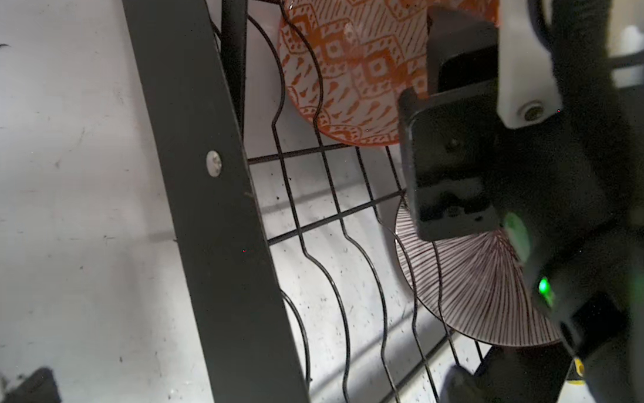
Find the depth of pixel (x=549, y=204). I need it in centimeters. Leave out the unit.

12.1

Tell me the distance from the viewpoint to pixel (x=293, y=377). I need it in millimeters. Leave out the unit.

119

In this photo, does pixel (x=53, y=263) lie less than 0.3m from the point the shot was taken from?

yes

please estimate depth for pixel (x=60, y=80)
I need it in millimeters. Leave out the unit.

146

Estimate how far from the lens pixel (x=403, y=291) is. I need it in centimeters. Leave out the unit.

30.1

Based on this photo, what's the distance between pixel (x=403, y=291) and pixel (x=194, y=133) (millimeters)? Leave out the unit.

212

